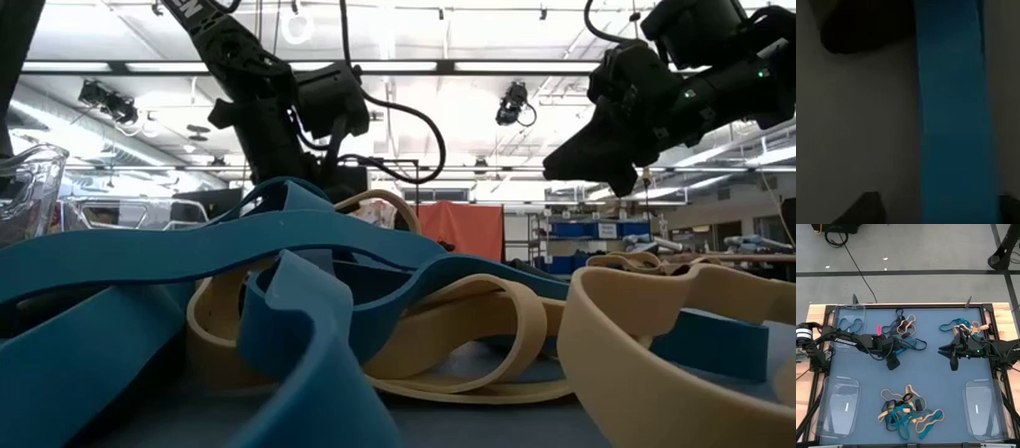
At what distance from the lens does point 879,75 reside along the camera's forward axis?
116mm

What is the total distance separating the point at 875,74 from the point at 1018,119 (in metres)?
0.041

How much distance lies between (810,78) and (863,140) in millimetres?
23

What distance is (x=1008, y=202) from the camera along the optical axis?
0.098m

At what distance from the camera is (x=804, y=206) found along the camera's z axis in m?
0.111

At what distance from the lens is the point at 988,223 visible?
0.280 feet

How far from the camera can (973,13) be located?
0.101 meters

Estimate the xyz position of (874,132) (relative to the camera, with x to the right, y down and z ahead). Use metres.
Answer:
(-0.009, 0.006, 0.114)

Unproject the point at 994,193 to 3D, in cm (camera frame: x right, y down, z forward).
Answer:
(1.8, 1.7, 8.7)

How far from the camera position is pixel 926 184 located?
0.090m

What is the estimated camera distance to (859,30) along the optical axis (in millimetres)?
115

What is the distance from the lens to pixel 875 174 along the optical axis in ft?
0.367

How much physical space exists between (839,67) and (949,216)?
5.3 centimetres

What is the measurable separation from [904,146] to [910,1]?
38 mm

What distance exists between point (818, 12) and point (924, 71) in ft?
0.098

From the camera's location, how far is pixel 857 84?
11.6cm

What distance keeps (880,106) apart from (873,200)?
27 millimetres

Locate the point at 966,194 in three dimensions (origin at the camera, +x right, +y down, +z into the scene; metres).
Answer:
(0.012, 0.017, 0.087)
